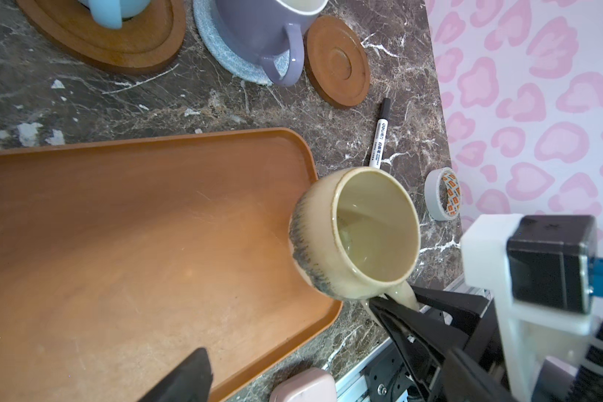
Horizontally, the tray at (136, 262) is offset from the gripper to the left.
Horizontally, the lavender mug is offset from the gripper to the left.
Horizontally, the brown wooden coaster at (136, 49) is offset from the gripper to the left.
In the gripper frame, the vertical correction needed to align with the lavender mug is thirteen centimetres up.
